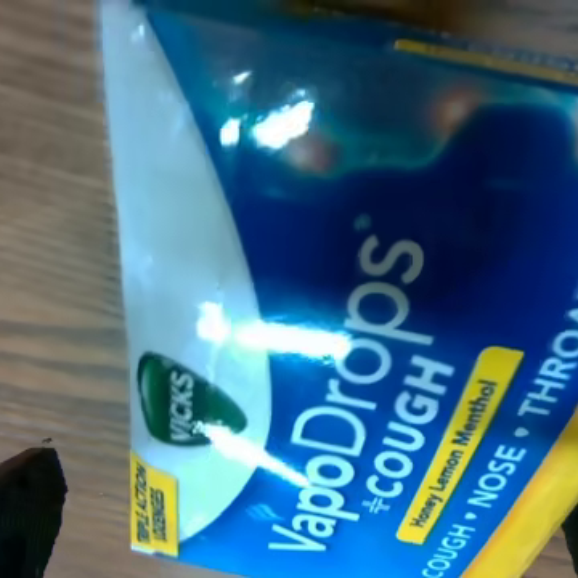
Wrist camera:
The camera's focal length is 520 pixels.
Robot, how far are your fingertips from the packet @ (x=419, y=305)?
4.5 cm
